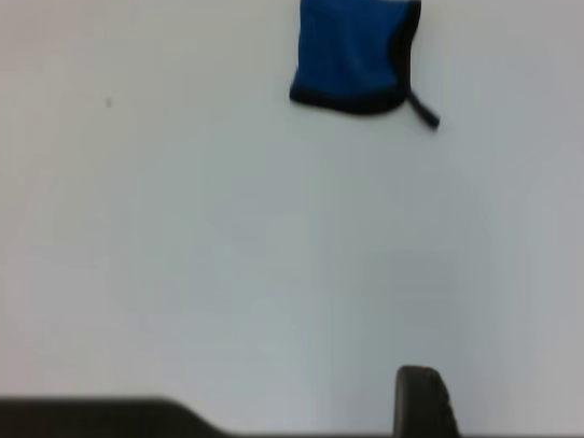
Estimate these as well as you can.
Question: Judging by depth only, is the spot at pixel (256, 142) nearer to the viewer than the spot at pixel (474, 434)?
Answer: No.

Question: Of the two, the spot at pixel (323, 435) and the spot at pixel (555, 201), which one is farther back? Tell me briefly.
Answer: I think the spot at pixel (555, 201).

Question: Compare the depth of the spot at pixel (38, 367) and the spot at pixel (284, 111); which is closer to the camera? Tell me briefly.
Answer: The spot at pixel (38, 367) is nearer the lens.

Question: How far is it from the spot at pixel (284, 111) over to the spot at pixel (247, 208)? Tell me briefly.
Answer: About 9.5 cm, straight-line.

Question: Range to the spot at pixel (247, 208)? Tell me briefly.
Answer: It's about 52.1 cm away.

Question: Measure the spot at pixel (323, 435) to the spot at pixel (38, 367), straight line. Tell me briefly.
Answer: Straight line: 21.0 cm.

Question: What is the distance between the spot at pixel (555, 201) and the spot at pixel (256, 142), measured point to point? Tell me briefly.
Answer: ~24.3 cm

